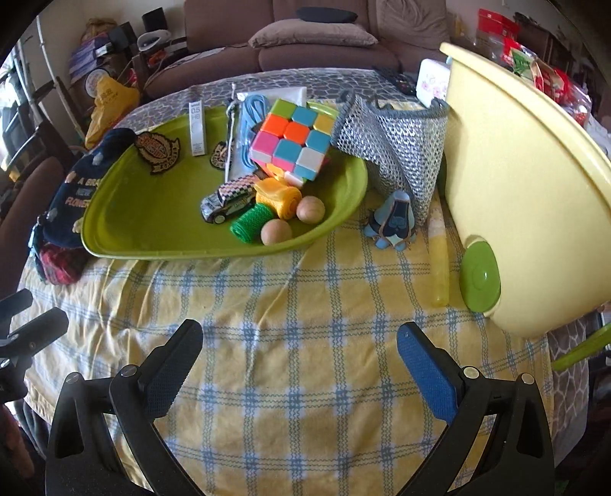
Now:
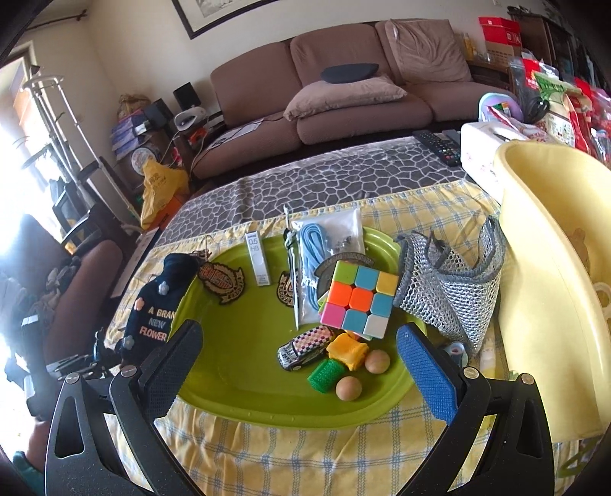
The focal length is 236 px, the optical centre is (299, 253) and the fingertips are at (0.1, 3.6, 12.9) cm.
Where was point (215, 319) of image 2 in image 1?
[143, 187]
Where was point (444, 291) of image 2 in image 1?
[385, 129]
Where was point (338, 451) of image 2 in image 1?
[261, 312]
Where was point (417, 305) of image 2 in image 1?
[356, 140]
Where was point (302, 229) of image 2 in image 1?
[246, 98]
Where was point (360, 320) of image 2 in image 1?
[293, 150]
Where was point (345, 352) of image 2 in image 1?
[274, 189]
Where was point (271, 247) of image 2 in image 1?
[212, 117]
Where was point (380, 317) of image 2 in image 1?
[316, 151]
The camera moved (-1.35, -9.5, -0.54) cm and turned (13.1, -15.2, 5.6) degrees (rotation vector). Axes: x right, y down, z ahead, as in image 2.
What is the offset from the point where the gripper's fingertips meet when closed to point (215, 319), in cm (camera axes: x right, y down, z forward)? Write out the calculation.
Match in image 1: (143, 187)
Lens distortion: too large to triangulate
Depth by eye ≈ 29.6 cm
Right of the camera ≈ -11.4 cm
Down from the camera ≈ 8.9 cm
Offset = (right, down, depth) − fingertips = (-11.4, 8.9, 29.6) − (0.1, 3.6, 12.9) = (-11.5, 5.3, 16.7) cm
If I closed now, would that point be between the fingertips? no
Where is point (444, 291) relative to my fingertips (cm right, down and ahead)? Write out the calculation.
Match in image 1: (385, 129)
Lens distortion: too large to triangulate
Depth by eye ≈ 15.6 cm
Right of the camera ≈ 11.3 cm
Down from the camera ≈ 3.0 cm
Offset = (right, down, depth) − fingertips = (11.3, 3.0, 15.6) − (0.1, 3.6, 12.9) = (11.2, -0.6, 2.7) cm
If I closed now, would that point be between the fingertips? no
